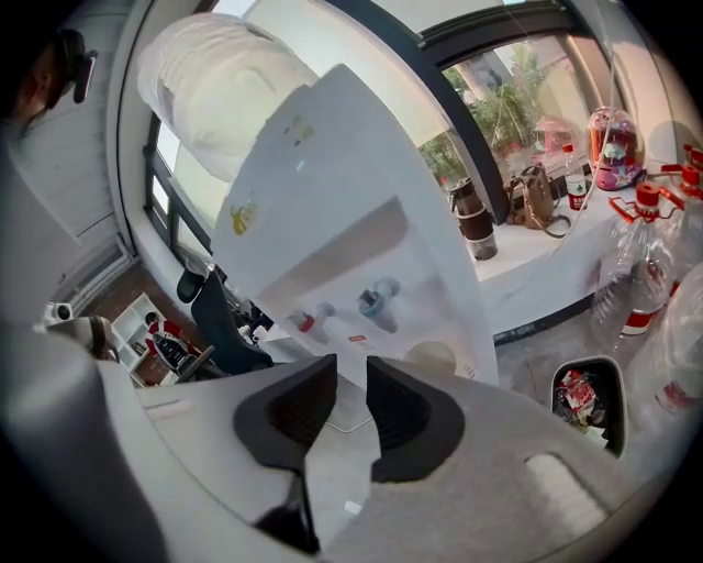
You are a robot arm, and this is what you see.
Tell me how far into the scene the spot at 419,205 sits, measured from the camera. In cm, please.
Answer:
10.0
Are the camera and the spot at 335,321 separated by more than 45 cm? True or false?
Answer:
False
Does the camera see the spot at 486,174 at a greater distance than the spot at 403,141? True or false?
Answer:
True
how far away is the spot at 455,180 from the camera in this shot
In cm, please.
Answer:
58.3
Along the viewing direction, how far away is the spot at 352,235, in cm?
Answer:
13.2
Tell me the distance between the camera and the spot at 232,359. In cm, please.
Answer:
77.8
